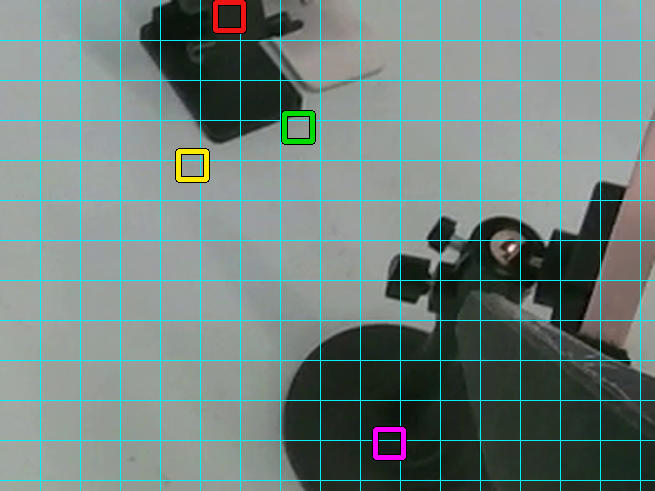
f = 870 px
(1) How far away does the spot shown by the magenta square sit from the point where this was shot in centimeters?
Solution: 44.2
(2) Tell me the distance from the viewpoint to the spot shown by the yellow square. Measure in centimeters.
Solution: 53.4
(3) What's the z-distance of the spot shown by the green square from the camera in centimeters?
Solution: 56.4
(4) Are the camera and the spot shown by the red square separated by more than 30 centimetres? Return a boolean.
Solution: True
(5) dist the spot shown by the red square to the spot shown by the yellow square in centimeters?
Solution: 9.4
